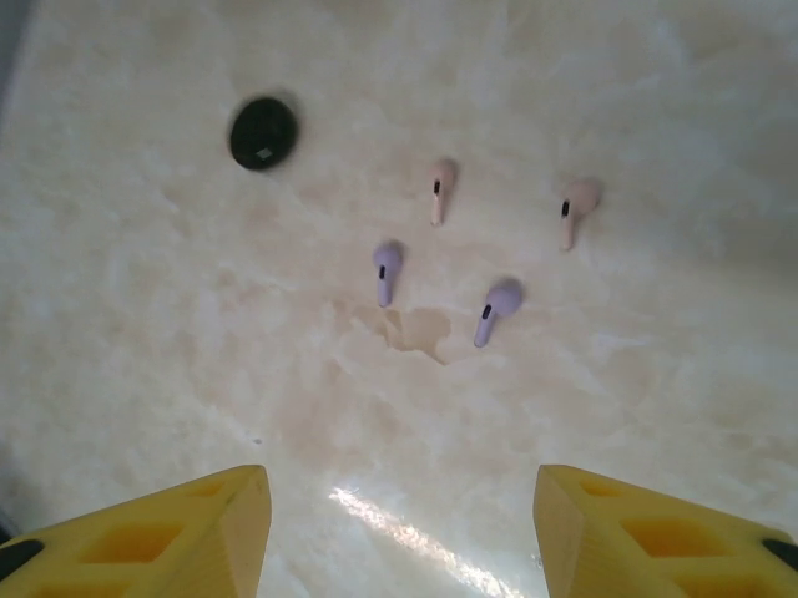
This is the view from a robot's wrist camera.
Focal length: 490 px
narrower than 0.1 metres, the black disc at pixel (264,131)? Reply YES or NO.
YES
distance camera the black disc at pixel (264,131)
30.9 centimetres
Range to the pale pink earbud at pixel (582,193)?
23.4 centimetres
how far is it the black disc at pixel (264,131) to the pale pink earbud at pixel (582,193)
19.7 centimetres
